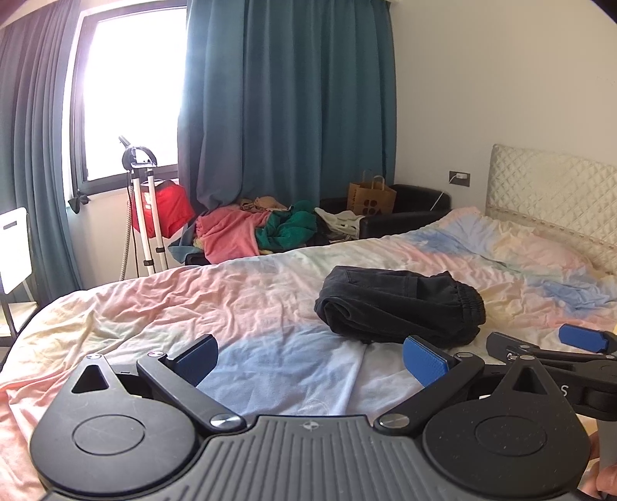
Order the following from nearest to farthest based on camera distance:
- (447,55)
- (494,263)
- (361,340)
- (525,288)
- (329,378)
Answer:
(329,378) → (361,340) → (525,288) → (494,263) → (447,55)

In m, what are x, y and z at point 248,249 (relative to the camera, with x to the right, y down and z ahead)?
(-0.320, -0.099, 1.453)

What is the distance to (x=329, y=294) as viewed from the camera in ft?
1.814

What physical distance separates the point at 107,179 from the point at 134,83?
709mm

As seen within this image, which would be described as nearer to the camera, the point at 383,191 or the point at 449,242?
the point at 449,242

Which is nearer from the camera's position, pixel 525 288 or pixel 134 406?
pixel 134 406

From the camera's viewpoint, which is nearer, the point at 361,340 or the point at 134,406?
the point at 134,406

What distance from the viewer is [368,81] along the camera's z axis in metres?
1.886

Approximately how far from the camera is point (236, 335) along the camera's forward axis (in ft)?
1.805

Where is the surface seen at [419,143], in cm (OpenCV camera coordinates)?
(81.6, -94.9, 192.9)

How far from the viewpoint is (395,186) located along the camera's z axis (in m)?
2.098

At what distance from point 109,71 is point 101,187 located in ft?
2.922

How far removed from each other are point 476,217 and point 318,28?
1.742 meters

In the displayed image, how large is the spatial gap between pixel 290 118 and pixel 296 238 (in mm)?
890

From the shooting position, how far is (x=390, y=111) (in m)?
2.037

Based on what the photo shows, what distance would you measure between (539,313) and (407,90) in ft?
6.579

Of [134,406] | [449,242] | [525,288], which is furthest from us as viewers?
[449,242]

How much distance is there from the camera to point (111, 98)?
1373 millimetres

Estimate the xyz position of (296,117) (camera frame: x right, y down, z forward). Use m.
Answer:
(-0.102, -1.046, 1.790)

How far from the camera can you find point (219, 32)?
1.352 meters

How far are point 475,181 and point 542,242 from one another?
0.873 m

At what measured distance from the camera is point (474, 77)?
51.62 inches

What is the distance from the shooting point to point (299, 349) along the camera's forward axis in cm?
51.0
